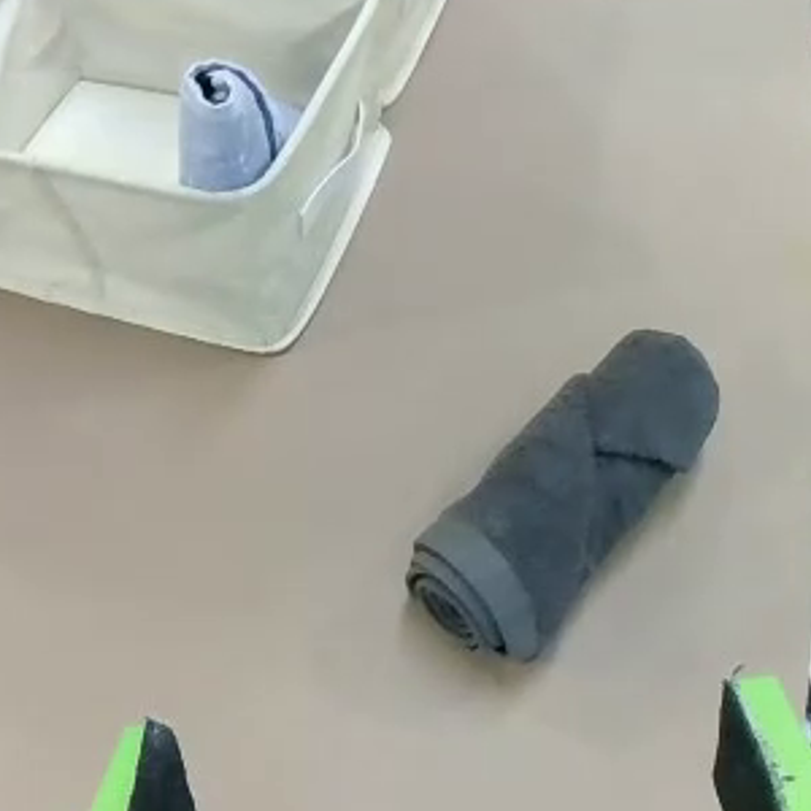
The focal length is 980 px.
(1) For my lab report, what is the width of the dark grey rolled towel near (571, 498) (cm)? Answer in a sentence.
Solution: The span of the dark grey rolled towel near (571, 498) from edge to edge is 7.8 centimetres.
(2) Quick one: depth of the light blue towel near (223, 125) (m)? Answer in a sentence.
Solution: Looking through the camera, the light blue towel near (223, 125) is about 0.461 metres away.
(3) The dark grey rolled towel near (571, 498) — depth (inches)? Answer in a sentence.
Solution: The z-distance from the camera to the dark grey rolled towel near (571, 498) is 18.6 inches.
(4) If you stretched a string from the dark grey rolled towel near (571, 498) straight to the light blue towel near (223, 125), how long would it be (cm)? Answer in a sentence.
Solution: Measured in 3D, the distance from the dark grey rolled towel near (571, 498) to the light blue towel near (223, 125) is 25.1 centimetres.
